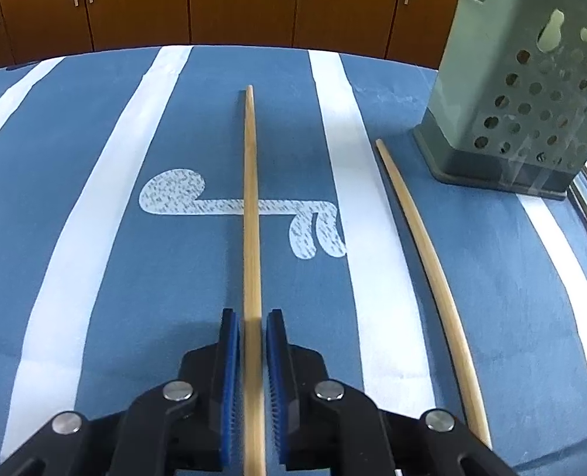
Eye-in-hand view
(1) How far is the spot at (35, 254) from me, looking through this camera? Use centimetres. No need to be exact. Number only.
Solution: 13
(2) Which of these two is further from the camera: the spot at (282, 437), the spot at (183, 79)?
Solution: spot at (183, 79)
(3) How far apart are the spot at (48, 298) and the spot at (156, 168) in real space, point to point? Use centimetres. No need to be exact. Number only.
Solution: 9
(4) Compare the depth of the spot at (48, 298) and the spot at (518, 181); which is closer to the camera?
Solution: spot at (48, 298)
